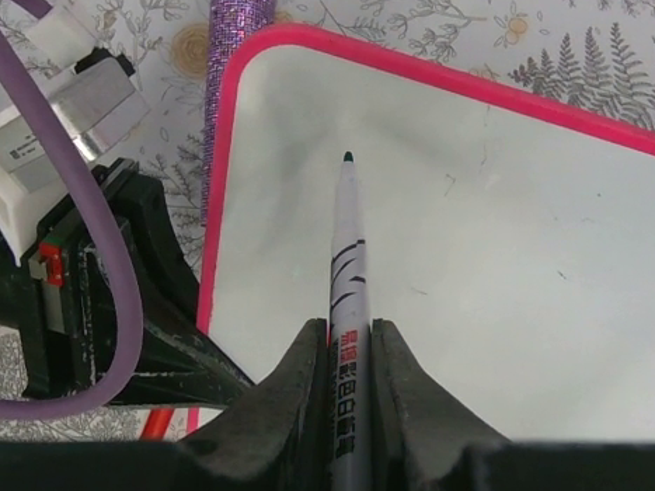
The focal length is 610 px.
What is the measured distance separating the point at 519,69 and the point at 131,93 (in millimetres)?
291

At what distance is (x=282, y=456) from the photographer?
0.226 ft

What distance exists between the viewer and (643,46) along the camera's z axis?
42.1cm

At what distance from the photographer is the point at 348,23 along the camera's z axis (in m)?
0.42

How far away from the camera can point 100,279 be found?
246mm

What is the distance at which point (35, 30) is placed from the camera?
222 millimetres

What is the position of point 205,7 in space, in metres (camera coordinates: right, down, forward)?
(-0.083, -0.162, 0.418)

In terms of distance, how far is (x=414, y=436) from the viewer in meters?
0.08

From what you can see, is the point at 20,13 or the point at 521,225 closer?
the point at 521,225

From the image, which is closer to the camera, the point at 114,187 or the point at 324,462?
the point at 324,462

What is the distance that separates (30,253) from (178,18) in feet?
0.80

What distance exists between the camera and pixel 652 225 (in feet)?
0.66

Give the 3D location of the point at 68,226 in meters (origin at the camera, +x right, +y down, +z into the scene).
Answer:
(-0.098, -0.007, 0.234)

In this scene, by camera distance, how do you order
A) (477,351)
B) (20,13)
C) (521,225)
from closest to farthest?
(521,225), (477,351), (20,13)

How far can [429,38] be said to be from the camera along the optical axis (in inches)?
16.46

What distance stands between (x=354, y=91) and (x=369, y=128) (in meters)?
0.01

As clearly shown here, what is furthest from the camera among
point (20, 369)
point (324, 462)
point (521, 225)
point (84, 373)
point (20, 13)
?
point (20, 13)

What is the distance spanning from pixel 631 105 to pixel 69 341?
383 mm

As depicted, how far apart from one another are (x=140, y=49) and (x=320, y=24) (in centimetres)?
12.2

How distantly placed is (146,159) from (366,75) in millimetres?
246

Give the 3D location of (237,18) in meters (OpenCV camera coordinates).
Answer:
(-0.055, -0.140, 0.379)

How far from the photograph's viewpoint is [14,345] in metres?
0.39
